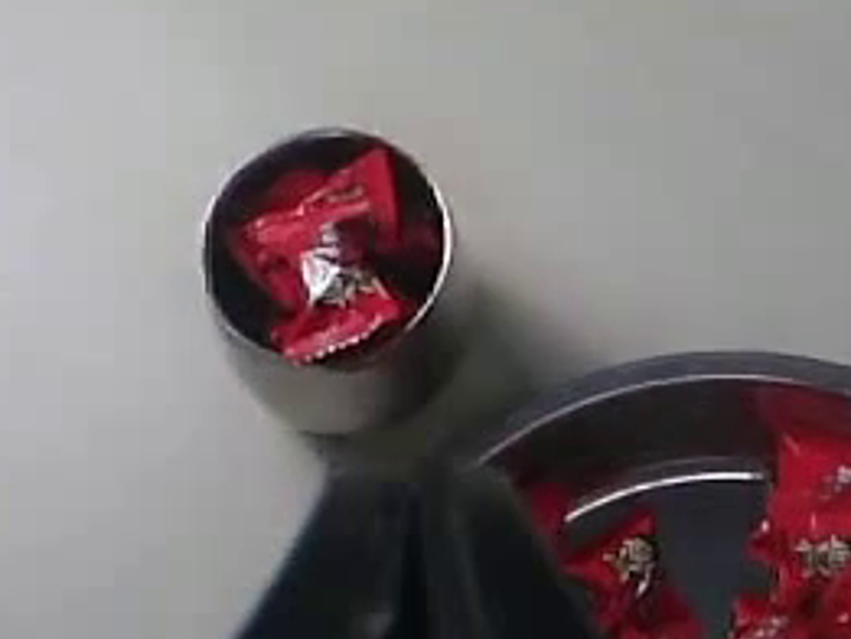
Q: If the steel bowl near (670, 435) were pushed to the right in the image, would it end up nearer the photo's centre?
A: no
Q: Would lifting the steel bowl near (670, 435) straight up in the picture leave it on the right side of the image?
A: yes
